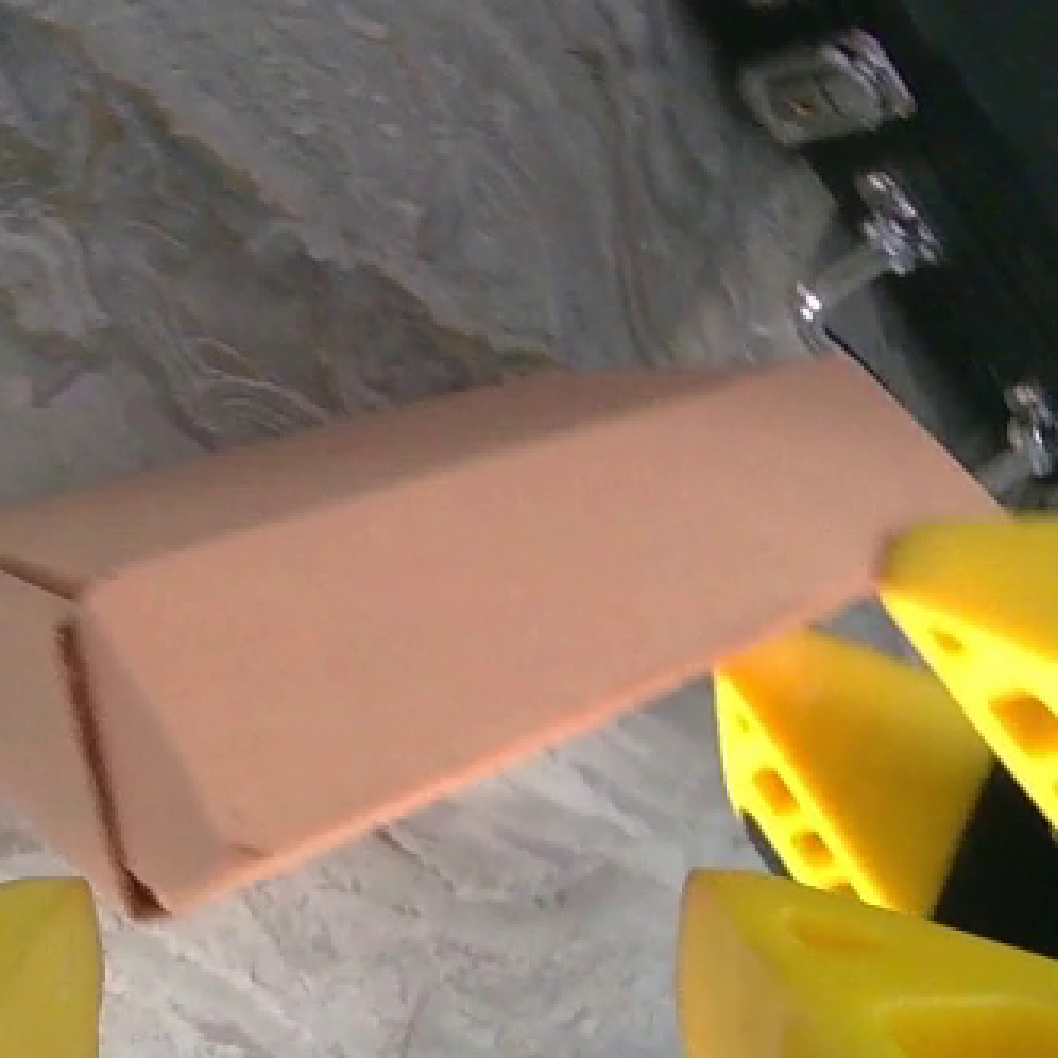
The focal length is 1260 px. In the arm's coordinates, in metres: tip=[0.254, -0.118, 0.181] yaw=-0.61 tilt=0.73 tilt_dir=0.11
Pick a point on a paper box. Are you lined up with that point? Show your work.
Paper box: pixel (211, 664)
Where the gripper would land, going straight down: (45, 757)
Offset right in the picture ≈ 0.012 m
Offset up in the picture ≈ 0.014 m
Picture right, in the arm's axes = (cos(yaw), sin(yaw)) = (cos(-0.61), sin(-0.61)) = (0.820, -0.573)
Picture up, in the arm's axes = (-sin(yaw), cos(yaw)) = (0.573, 0.820)
Move = offset right × picture right + offset up × picture up = 0.012 × (0.820, -0.573) + 0.014 × (0.573, 0.820) = (0.018, 0.005) m
Goal = tip + move = (0.254, -0.118) + (0.018, 0.005) = (0.272, -0.113) m
Length of the move = √(0.018² + 0.005²) = 0.019 m
Lined up (within 0.02 m)? 0.019 < 0.02, so yes
